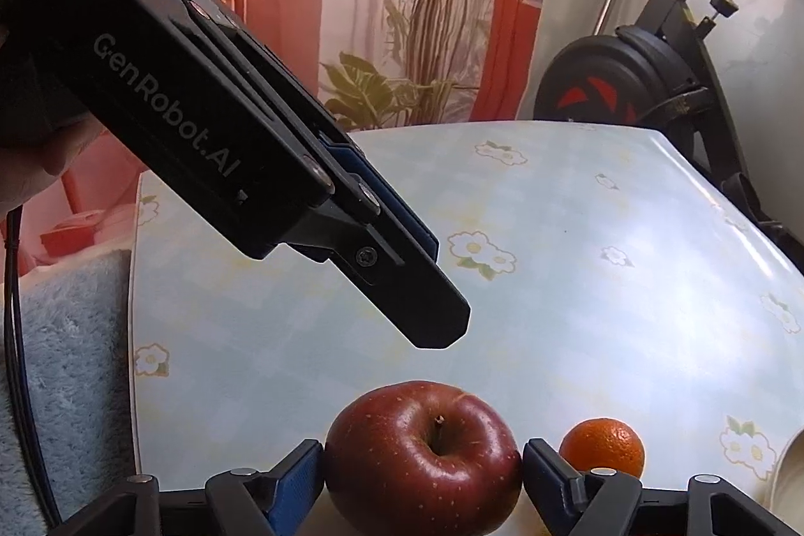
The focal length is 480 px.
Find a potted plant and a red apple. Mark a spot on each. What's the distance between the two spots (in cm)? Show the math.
Potted plant: at (425, 18), depth ≈ 61.3 cm
Red apple: at (423, 466), depth ≈ 12.1 cm
Gap in the image plane ≈ 52.3 cm
Depth gap = 61.3 − 12.1 = 49.2 cm
Total distance = √(gap in the image plane² + depth gap²) = √(52.3² + 49.2²) = 71.8 cm
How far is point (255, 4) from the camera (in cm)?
49.6
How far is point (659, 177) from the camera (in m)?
0.435
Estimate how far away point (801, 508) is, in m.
0.195
